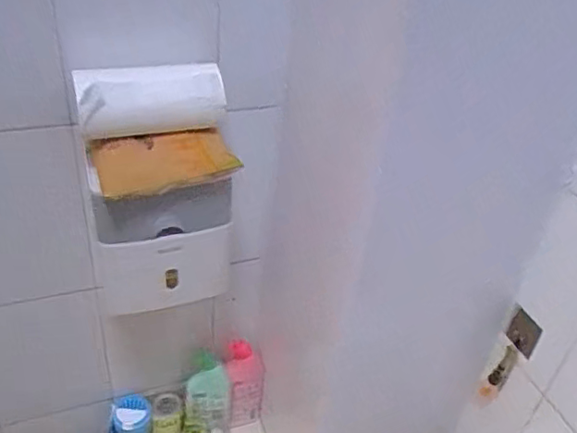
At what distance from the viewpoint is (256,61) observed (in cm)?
94.0

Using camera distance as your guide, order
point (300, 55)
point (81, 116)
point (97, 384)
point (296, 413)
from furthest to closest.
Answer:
point (296, 413) → point (97, 384) → point (300, 55) → point (81, 116)

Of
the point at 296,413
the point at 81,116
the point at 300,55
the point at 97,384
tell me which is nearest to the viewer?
the point at 81,116

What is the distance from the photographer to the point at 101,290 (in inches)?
35.07

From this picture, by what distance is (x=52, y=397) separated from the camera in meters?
1.026

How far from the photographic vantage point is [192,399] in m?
1.068

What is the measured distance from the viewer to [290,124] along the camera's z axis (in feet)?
2.916

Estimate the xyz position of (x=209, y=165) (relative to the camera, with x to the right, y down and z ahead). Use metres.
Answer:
(-0.099, -0.064, 0.714)

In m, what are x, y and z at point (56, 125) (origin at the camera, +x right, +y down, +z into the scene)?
(-0.286, -0.112, 0.703)

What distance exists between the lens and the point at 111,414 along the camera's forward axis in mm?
1046

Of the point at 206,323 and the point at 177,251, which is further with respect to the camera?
the point at 206,323

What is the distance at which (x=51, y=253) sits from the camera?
81.7 centimetres

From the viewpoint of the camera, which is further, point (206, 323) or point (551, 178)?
point (206, 323)

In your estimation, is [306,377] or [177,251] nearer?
[177,251]

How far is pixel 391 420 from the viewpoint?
111.6 centimetres

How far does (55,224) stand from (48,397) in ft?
1.379

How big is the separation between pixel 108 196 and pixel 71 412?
0.568 metres

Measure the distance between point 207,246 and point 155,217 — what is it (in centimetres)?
10.3

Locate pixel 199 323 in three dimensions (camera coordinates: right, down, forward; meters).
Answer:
(-0.170, 0.203, 1.085)

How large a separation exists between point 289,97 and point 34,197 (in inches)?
14.81

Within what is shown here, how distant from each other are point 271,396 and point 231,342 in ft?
0.495

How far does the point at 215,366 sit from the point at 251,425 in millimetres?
216

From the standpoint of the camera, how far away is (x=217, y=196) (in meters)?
0.738
